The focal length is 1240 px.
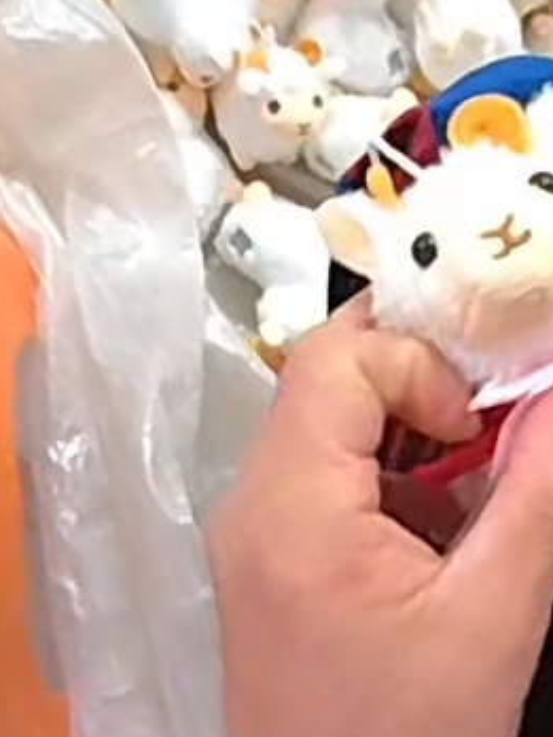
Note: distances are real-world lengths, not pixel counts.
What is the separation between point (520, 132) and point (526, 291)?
0.045 meters

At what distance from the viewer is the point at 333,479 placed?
0.876ft

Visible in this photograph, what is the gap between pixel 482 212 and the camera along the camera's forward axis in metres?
0.264

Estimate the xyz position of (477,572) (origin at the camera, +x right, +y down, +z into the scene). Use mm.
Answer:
(43, 43, 268)

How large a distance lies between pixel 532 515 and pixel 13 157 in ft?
1.762

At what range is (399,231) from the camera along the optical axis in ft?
0.936

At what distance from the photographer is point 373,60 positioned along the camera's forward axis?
825 mm

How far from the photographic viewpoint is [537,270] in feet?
0.851

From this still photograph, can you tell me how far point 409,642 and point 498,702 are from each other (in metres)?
0.024

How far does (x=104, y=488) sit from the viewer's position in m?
0.695

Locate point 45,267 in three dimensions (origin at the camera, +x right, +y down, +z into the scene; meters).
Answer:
(-0.131, -0.058, 0.710)

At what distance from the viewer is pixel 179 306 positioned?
707mm

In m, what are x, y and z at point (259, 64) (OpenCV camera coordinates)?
(-0.011, -0.191, 0.764)

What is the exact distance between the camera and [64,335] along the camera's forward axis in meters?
0.703

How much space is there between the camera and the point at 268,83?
0.767 m
